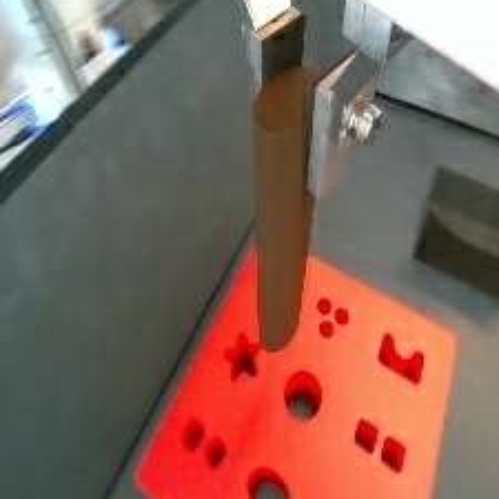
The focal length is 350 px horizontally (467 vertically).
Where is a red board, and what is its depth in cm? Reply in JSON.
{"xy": [371, 373], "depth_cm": 33.4}
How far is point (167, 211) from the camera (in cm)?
40.2
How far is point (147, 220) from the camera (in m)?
0.39
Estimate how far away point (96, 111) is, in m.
0.36
